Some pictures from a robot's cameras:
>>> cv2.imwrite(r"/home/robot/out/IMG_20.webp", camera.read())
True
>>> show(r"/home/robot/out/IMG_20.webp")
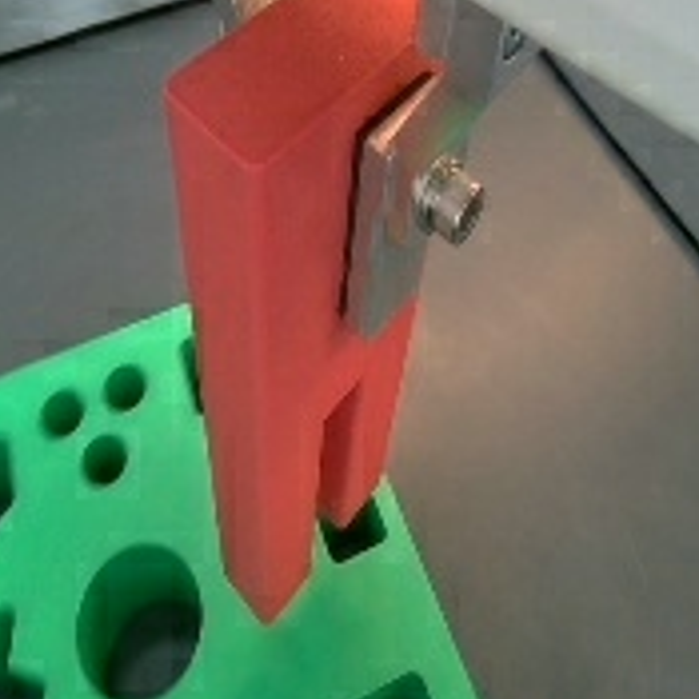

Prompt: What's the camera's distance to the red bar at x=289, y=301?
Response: 12.5 cm

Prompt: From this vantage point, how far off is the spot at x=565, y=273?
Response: 42.2 cm

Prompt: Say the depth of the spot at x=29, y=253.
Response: 40.3 cm

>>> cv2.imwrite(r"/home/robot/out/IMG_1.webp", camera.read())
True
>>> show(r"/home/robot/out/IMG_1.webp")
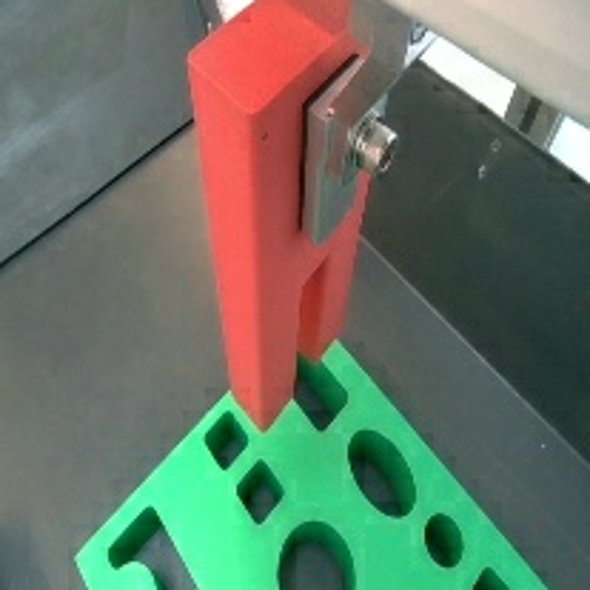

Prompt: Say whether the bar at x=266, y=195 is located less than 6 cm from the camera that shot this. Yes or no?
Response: no

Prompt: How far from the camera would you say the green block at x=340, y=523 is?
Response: 32.2 cm

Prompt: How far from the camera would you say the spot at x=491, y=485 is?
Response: 38.8 cm

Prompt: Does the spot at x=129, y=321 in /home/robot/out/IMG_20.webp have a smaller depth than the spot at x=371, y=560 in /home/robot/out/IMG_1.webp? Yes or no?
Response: no

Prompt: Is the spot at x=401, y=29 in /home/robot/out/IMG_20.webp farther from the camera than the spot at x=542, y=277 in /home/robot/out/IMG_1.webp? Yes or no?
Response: no

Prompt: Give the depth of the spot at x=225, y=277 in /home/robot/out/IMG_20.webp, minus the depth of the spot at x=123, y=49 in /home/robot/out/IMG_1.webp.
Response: -37.9 cm

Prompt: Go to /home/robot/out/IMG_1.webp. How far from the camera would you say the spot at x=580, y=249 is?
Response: 33.9 cm

